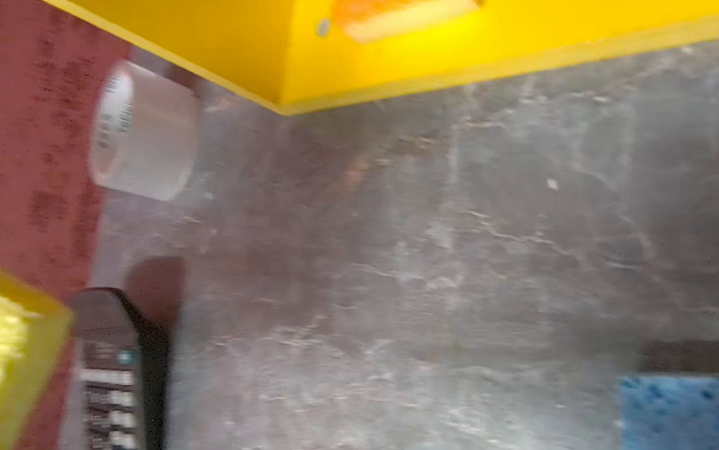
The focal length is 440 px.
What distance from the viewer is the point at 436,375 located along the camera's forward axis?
0.17 m

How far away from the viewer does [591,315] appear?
133 mm

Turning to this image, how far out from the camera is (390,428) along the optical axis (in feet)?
0.60

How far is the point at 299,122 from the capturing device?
10.86 inches

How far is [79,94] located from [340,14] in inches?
18.39

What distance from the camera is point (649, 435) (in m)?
0.10

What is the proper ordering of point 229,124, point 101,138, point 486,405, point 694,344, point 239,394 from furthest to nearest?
1. point 101,138
2. point 229,124
3. point 239,394
4. point 486,405
5. point 694,344

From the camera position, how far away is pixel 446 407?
6.52 inches

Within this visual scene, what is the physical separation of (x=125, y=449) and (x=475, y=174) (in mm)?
314

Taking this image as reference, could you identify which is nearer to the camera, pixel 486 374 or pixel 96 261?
pixel 486 374

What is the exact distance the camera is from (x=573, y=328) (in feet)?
0.45

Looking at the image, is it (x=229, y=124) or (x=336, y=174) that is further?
(x=229, y=124)

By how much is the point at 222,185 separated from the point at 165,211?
9.2cm

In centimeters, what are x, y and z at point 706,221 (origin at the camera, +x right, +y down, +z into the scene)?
(9.9, -0.1, 11.6)

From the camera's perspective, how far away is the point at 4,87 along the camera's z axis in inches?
20.58

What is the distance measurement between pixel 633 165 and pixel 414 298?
9.6 cm

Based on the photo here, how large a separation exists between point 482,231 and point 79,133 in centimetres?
54.4

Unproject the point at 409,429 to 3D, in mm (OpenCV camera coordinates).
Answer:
(21, 81, 177)

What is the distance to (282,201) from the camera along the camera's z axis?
0.28m

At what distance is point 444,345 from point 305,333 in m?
0.09

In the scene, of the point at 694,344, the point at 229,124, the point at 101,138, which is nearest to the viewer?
the point at 694,344

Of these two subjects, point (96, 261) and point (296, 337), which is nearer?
point (296, 337)

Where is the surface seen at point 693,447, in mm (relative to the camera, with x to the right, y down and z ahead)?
(83, 52, 95)
